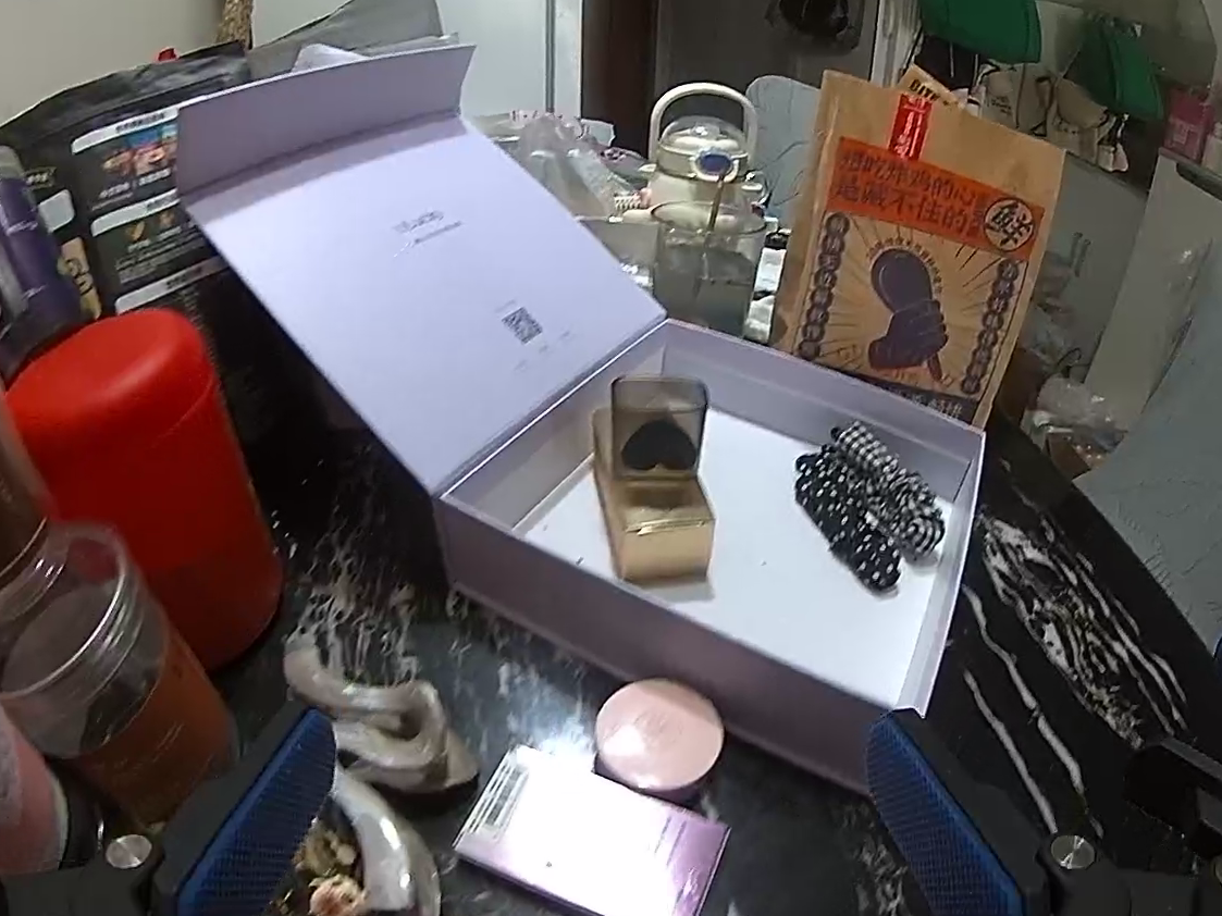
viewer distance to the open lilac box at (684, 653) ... 26 centimeters
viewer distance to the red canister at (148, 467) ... 21 centimeters
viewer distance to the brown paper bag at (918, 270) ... 35 centimeters
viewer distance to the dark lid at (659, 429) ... 30 centimeters
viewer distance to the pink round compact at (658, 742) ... 25 centimeters
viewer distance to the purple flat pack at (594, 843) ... 22 centimeters
